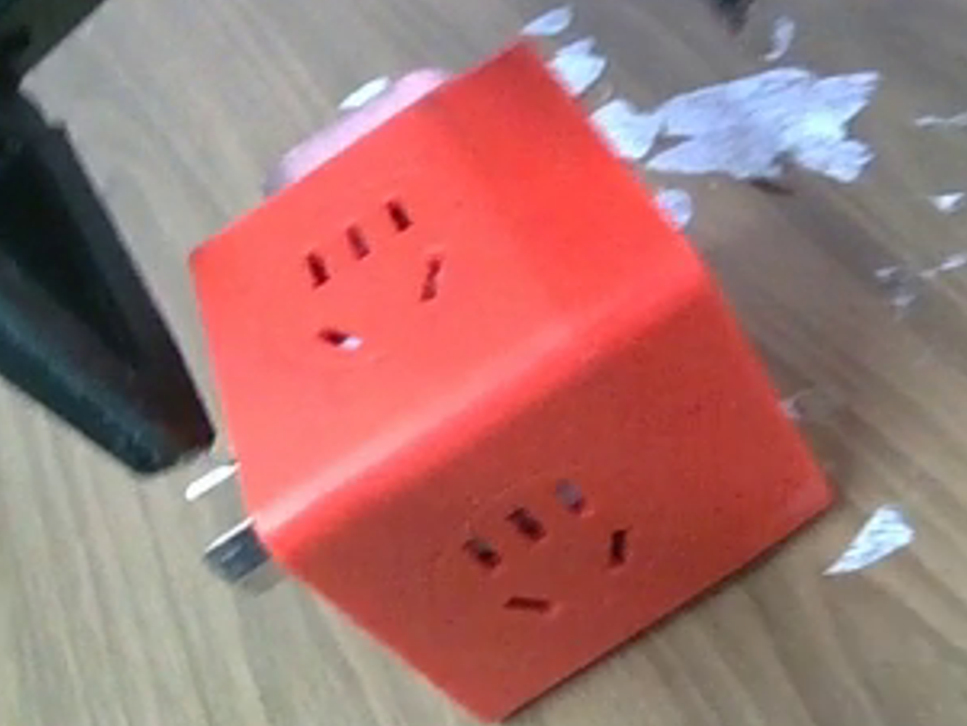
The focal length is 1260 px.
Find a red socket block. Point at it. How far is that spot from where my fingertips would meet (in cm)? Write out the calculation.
Where the fingertips would meet: at (541, 671), depth: about 9.6 cm
Red socket block: at (512, 435), depth: about 14.1 cm
Forward = object depth - fingertip depth = 14.1 - 9.6 = 4.5 cm
Right of the fingertips: about -0.3 cm
Down from the fingertips: about -1.1 cm
Total distance = sqrt(forward^2 + right^2 + down^2) = sqrt(4.5^2 + (-0.3)^2 + (-1.1)^2) = 4.6 cm
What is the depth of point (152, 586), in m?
0.225
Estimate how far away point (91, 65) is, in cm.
36.9
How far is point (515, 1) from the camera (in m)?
0.292
